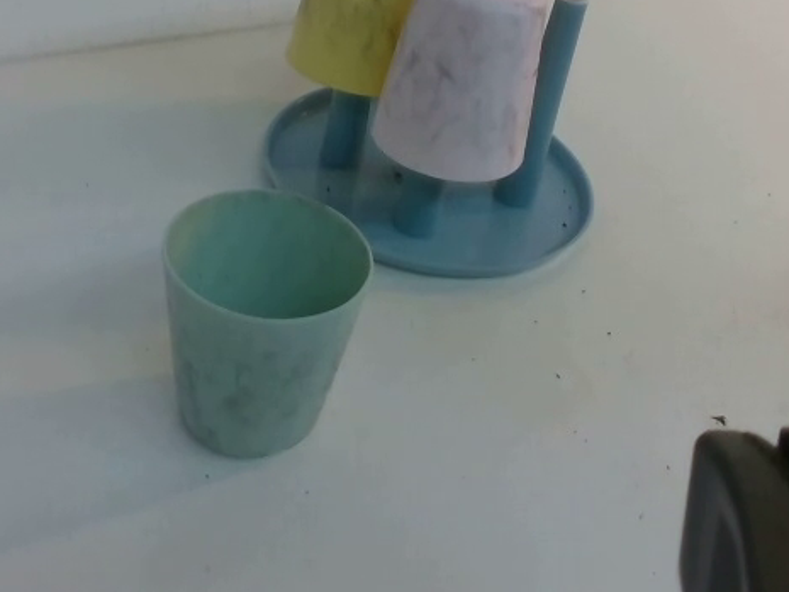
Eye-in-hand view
I'd like the real length of the mint-green cup, please.
I'd guess 4.0 in.
Confirm or deny: the mint-green cup is wider than 6 in. Reply YES or NO.
NO
farther from camera: the mint-green cup or the blue cup stand?
The blue cup stand lies farther out.
